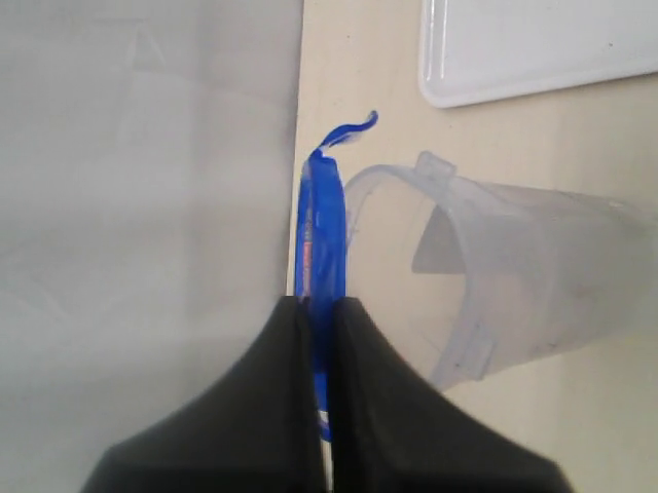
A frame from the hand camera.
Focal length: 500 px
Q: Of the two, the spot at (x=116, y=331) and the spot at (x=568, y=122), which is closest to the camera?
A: the spot at (x=568, y=122)
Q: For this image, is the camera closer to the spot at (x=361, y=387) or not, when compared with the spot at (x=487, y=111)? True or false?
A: true
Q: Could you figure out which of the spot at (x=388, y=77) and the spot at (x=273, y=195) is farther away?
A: the spot at (x=273, y=195)
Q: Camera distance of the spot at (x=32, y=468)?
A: approx. 466 mm
